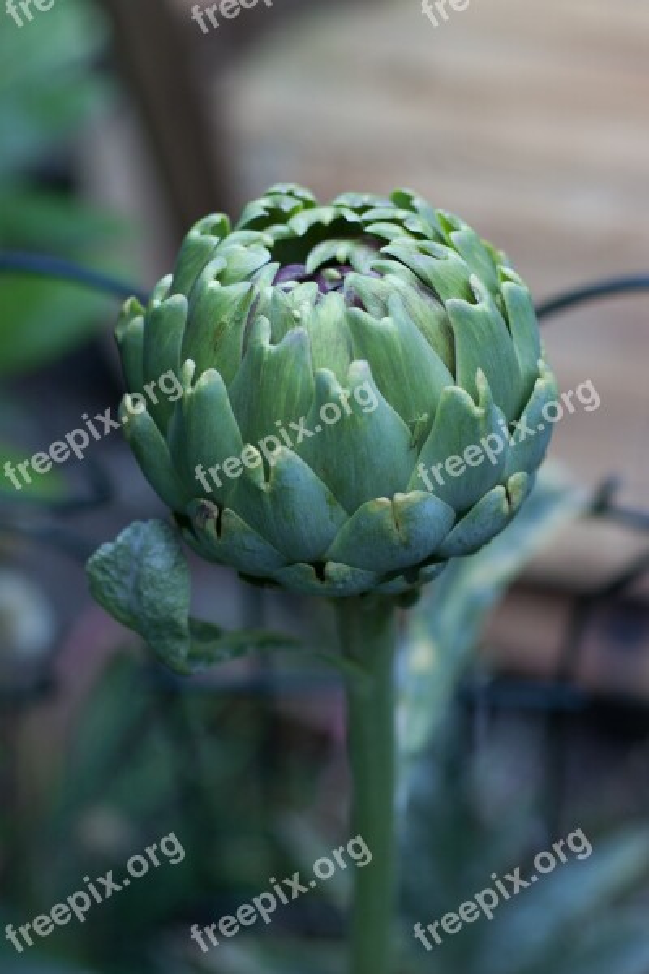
For a 70 millimeters opening, is the artichoke narrow enough? True or false? Answer: False
